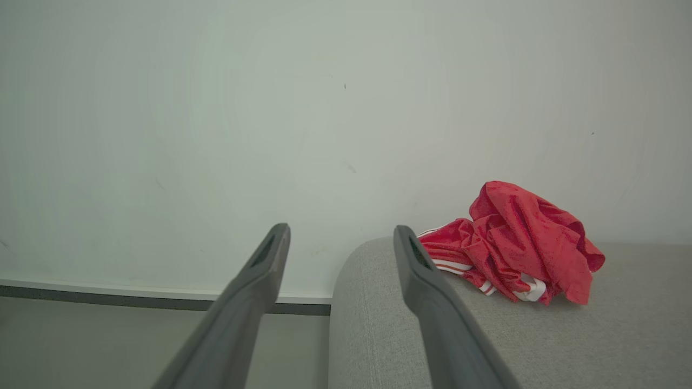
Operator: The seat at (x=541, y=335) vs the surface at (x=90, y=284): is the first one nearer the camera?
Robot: Yes.
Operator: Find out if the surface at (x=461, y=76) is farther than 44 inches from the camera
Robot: No.
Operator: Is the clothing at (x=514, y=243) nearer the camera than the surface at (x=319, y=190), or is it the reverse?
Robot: The clothing at (x=514, y=243).
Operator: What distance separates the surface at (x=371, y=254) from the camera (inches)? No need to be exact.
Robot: 18 inches.
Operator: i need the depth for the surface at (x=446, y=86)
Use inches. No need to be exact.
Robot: 20 inches.
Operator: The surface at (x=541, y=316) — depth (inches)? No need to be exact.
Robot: 11 inches.
